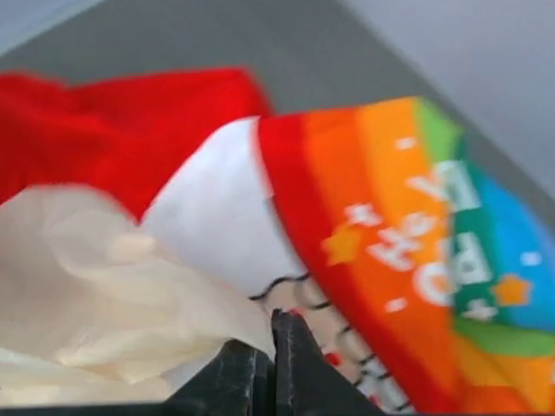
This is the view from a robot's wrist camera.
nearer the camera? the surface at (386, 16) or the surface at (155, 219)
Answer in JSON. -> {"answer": "surface at (155, 219)"}
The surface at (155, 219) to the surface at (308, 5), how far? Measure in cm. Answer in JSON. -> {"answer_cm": 26.7}
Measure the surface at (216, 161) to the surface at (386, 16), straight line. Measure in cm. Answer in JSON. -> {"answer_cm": 21.5}
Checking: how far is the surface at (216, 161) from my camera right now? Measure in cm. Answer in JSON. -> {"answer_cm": 40.5}
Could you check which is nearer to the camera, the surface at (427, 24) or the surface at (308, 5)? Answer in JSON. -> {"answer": "surface at (427, 24)"}
